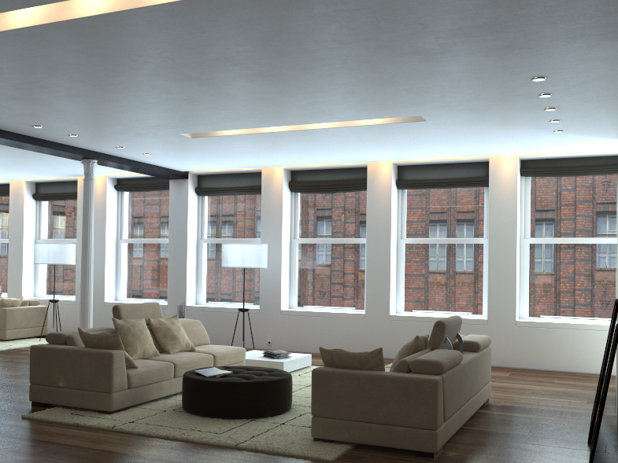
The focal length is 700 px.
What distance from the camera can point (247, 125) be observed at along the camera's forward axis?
8003 millimetres

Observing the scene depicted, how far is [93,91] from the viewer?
6510mm

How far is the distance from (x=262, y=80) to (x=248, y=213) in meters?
6.16

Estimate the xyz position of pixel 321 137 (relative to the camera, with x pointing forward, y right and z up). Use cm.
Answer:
(873, 15, 116)

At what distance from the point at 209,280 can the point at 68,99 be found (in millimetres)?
5928

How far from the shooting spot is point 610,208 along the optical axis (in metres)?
9.86

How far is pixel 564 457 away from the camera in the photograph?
5.22m

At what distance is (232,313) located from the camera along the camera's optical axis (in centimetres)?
1172

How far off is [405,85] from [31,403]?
4677 millimetres

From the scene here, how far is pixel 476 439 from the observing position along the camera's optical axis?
225 inches

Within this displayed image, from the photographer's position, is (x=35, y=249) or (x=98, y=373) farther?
(x=35, y=249)

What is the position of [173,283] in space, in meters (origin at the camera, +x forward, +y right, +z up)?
(12.21, -2.39, -0.92)

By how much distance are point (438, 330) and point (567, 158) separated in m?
5.05

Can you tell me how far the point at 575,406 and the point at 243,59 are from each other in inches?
191

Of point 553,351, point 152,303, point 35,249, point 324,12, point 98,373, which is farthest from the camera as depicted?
point 35,249

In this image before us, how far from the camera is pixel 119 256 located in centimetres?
1311

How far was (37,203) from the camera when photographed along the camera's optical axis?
45.9 ft

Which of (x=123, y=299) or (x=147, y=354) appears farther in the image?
(x=123, y=299)

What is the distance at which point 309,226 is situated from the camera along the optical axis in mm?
11648

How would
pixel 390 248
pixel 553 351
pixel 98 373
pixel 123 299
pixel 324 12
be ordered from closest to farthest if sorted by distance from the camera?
pixel 324 12 → pixel 98 373 → pixel 553 351 → pixel 390 248 → pixel 123 299

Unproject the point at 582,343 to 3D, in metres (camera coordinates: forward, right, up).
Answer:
(9.56, 3.71, -1.53)

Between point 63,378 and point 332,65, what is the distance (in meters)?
3.77

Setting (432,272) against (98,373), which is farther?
(432,272)
